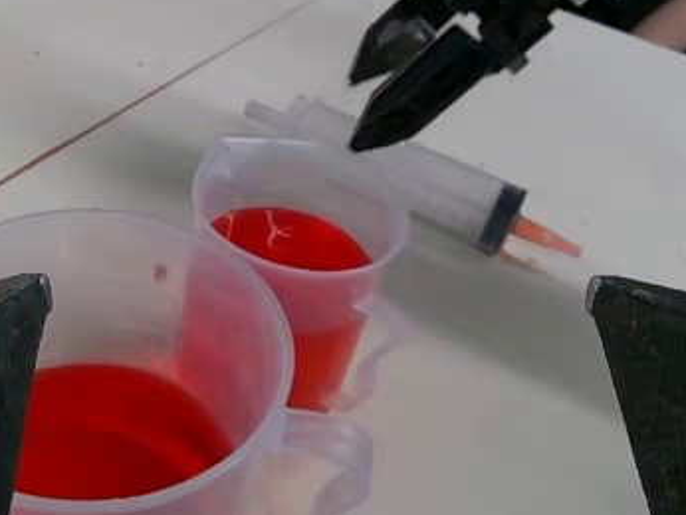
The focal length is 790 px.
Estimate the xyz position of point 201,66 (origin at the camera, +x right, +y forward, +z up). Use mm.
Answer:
(-90, 485, 121)

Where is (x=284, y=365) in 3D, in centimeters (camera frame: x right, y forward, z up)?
(-1.4, 18.6, -2.6)

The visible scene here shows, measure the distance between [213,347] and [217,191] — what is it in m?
0.084

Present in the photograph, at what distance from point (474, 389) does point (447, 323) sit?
3.6 cm

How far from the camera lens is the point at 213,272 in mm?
208

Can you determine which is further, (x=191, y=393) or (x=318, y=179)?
(x=318, y=179)

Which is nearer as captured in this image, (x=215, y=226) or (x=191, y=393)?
(x=191, y=393)

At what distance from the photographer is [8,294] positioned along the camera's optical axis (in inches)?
3.36

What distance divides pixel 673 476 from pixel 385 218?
7.75 inches

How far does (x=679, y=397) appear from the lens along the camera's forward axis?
86mm

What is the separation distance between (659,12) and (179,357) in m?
1.048

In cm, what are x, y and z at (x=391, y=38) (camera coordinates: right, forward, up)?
(2.1, 36.1, 10.0)

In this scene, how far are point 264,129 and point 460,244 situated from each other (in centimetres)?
13.0

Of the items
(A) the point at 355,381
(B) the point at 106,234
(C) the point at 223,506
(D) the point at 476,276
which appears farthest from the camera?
(D) the point at 476,276

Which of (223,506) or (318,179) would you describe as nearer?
(223,506)

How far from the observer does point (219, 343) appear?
0.217 meters

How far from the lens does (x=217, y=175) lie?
28.6 cm

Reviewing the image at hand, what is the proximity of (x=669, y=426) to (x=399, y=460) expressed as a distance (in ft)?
0.701

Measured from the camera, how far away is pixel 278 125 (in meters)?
0.451

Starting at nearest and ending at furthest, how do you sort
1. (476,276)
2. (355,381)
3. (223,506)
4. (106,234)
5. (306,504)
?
(223,506), (106,234), (306,504), (355,381), (476,276)

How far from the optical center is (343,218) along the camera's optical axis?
29.1 cm

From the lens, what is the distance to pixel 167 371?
0.232 meters

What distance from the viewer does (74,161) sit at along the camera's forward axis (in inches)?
14.97
